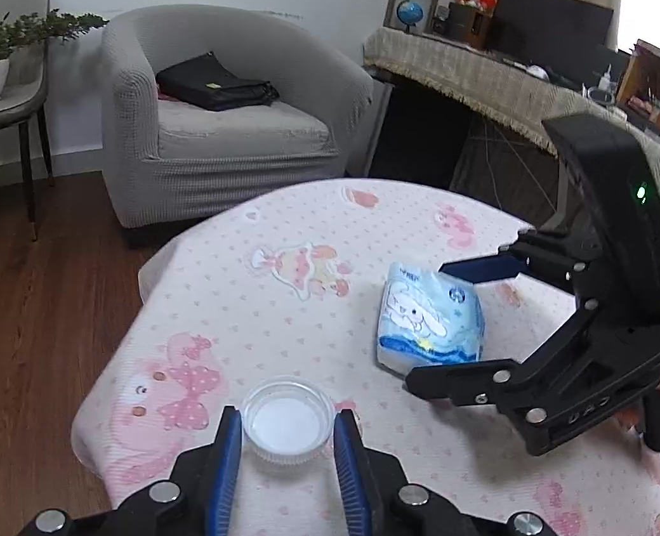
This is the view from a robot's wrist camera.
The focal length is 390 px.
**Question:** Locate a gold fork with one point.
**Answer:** I can't spot any gold fork.

**Question:** Is the grey armchair located at (221, 129) or is the point at (513, 229) the farther one from the camera?
**Answer:** The grey armchair located at (221, 129).

**Question:** What's the range from the camera to the pack?
**Answer:** ~20.3 cm.

